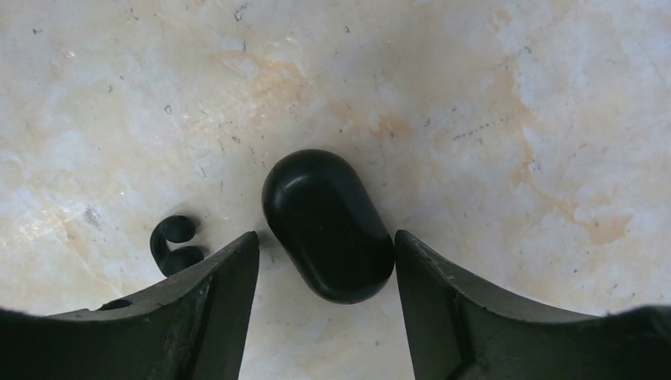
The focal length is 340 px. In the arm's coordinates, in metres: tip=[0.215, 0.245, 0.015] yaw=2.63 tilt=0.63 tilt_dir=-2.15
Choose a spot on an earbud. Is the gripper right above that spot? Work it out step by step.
Earbud: pixel (176, 229)
Going straight down, the gripper lands at: (326, 239)
Gap right in the picture ≈ -0.062 m
Gap up in the picture ≈ 0.006 m
Picture right, in the arm's axes = (cos(yaw), sin(yaw)) = (cos(2.63), sin(2.63)) = (-0.872, 0.490)
Picture up, in the arm's axes = (-sin(yaw), cos(yaw)) = (-0.490, -0.872)
Move = gap right · picture right + gap up · picture up = -0.062 · (-0.872, 0.490) + 0.006 · (-0.490, -0.872) = (0.051, -0.036) m
New position = tip + move = (0.215, 0.245) + (0.051, -0.036) = (0.266, 0.209) m
Distance to move = √(0.051² + (-0.036)²) = 0.062 m
Lined up (within 0.02 m)? 0.062 ≥ 0.02, so no
